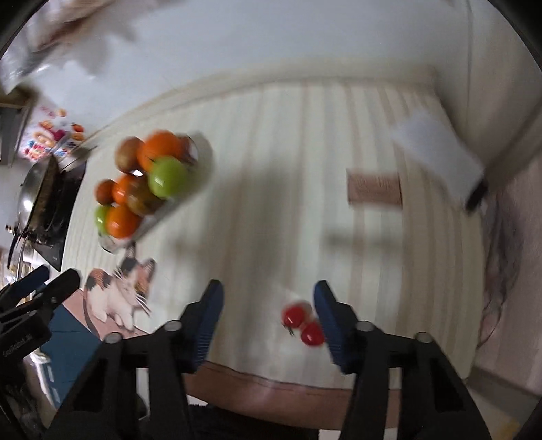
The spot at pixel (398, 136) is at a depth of 257 mm.
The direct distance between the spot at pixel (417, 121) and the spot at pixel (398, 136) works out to 46 mm.
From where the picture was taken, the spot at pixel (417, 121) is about 245 mm away.
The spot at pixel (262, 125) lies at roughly 333 mm from the camera.
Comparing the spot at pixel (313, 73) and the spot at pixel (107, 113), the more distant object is the spot at pixel (107, 113).
